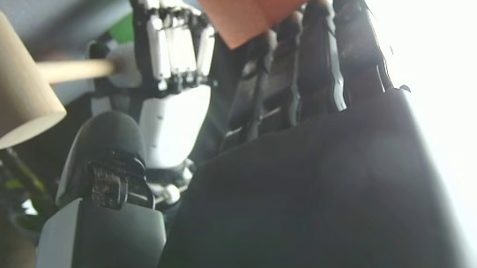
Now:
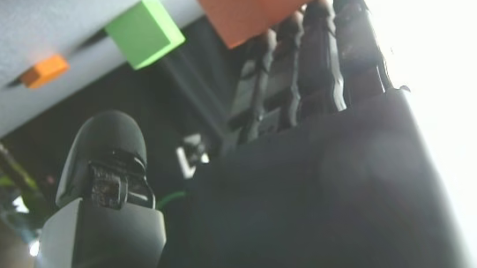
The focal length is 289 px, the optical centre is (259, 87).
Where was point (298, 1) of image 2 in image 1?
[298, 1]
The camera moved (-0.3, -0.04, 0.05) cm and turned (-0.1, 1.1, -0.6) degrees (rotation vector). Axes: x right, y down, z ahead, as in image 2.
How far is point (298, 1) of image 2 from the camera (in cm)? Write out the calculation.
Same point in image 1: (298, 1)
Lens distortion: small
Without the rotation = (298, 1) rotated by (0.1, -1.1, 0.6) degrees = (293, 1)
Shift in x = 293 - 298 = -5 px, too small to triangulate
Estimated depth ≈ 16.2 cm
